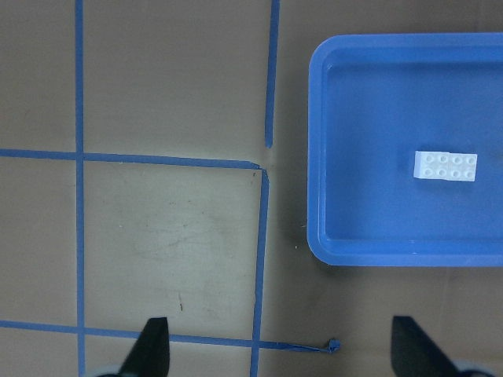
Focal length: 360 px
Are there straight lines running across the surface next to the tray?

Yes, there are.

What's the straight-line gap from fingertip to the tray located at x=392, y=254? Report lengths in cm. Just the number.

31.8

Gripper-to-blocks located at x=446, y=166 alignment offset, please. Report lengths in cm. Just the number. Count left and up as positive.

-21.4, +5.7

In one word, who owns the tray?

Unknown

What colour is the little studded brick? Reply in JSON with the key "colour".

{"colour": "white"}

